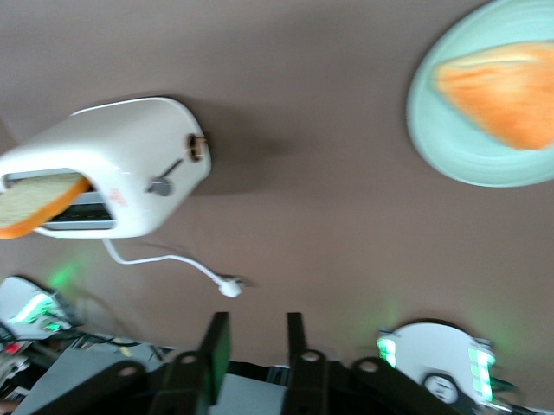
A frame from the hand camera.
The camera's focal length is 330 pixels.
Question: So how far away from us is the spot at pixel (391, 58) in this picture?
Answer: 359mm.

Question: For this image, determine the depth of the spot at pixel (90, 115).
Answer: 448mm.

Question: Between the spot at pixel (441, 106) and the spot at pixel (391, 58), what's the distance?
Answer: 76mm.

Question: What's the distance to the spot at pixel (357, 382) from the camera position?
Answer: 99mm.

